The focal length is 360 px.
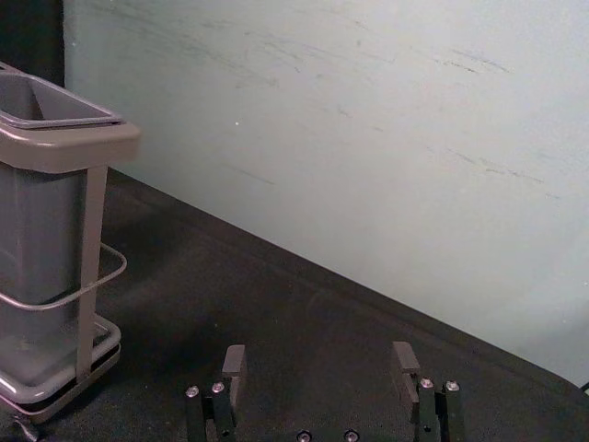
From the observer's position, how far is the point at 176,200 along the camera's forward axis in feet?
1.517

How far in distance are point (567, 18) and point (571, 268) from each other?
398 millimetres

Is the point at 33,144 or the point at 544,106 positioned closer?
the point at 33,144

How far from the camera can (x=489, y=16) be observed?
54.1cm

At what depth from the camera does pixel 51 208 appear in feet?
0.513

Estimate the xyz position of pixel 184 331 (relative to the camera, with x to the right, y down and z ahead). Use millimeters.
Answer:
(-88, 89, 292)

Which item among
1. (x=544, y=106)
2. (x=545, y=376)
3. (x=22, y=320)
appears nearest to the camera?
(x=22, y=320)

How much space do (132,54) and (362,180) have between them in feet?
1.763

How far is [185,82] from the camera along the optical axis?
0.729 m

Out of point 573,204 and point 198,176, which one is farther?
point 198,176

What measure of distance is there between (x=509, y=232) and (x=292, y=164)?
0.415 m

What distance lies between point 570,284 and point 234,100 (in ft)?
2.307

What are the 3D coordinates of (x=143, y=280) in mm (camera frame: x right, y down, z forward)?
(-137, 53, 328)

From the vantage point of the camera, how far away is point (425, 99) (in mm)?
607

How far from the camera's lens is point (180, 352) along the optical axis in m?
0.273

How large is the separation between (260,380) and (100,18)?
0.801 metres

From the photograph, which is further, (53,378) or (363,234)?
(363,234)

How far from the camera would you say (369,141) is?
659mm

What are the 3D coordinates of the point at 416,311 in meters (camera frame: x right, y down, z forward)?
(0.139, 0.102, 0.411)

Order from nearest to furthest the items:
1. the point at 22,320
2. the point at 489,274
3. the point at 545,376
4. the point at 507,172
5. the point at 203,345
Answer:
1. the point at 22,320
2. the point at 203,345
3. the point at 545,376
4. the point at 507,172
5. the point at 489,274

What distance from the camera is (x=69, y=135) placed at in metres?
0.142

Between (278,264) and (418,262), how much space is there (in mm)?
401

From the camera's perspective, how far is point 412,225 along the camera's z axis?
0.687 m
